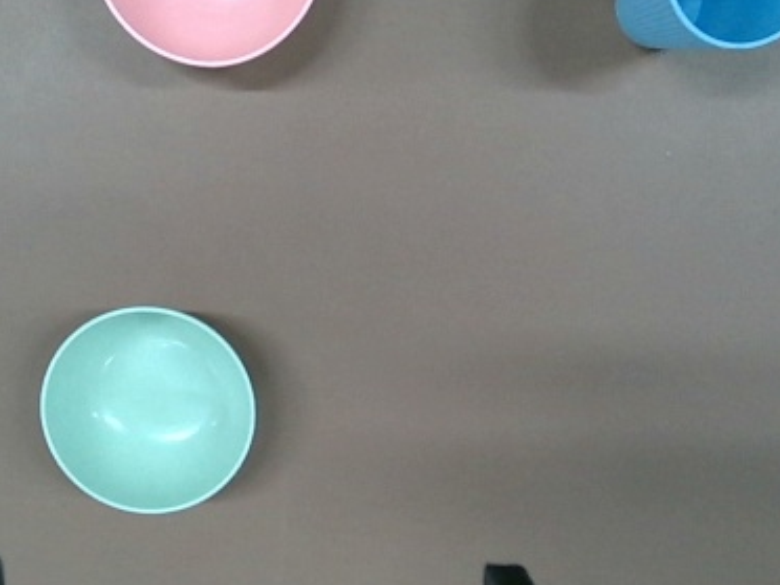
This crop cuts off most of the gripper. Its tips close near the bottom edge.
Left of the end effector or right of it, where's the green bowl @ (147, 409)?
Left.

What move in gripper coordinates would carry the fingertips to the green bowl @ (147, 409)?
0.094 m left, 0.071 m down and 0.392 m forward.

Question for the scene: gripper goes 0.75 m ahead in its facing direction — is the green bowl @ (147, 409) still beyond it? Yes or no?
No.

